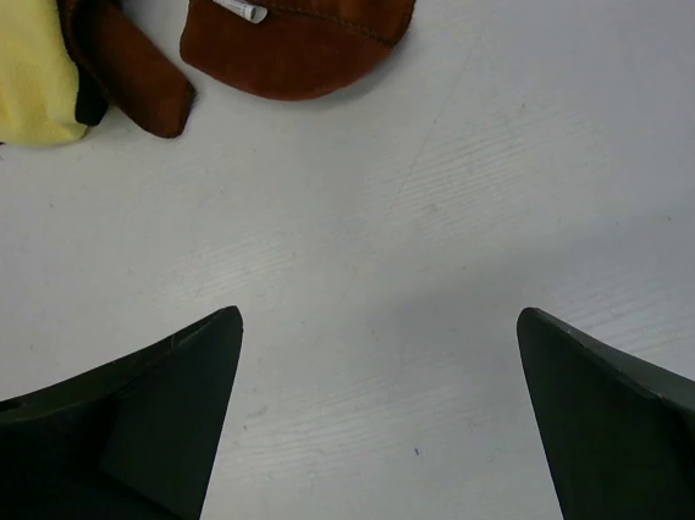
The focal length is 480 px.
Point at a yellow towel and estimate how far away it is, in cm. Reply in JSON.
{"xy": [29, 75], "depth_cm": 29.2}
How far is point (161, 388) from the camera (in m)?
0.096
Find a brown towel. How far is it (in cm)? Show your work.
Location: (340, 16)
Endpoints: (185, 31), (404, 31)
Span in pixels = 404 - 185 = 219 px
Actual span ≈ 12.7 cm
Depth = focal length × actual span / span in pixels = 480 × 12.7 / 219 = 27.8 cm
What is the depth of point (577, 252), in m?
0.263
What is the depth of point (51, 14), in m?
0.255
